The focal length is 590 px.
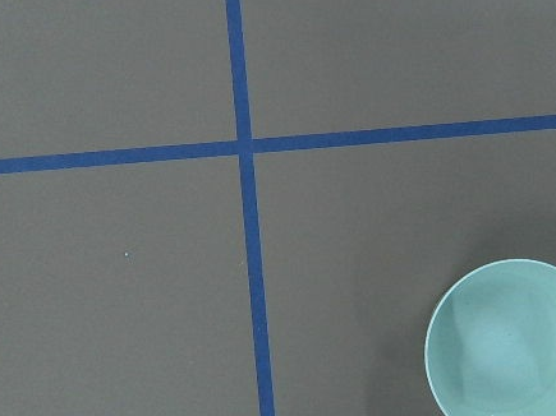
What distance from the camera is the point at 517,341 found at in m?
0.407

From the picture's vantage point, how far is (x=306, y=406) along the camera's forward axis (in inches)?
16.26

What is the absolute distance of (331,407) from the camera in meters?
0.413

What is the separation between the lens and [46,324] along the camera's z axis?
0.419 metres

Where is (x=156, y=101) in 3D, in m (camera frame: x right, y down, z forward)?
(-0.084, -0.074, 0.420)

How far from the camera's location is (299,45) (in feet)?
1.371

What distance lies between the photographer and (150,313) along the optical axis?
41.7 centimetres

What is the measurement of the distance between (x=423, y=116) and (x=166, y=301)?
0.726 feet

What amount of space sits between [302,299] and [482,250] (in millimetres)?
132

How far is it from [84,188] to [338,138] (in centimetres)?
17.8

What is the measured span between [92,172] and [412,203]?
0.223m

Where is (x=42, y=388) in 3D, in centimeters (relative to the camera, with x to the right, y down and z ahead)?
(-15.8, 12.2, 41.8)

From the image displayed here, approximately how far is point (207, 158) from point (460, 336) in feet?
0.710

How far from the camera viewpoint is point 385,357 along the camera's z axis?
1.352ft

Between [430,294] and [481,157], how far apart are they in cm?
10.4

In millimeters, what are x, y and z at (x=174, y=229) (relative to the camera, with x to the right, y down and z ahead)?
(-71, 14, 418)

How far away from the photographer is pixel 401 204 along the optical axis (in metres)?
0.414

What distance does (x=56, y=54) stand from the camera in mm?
423
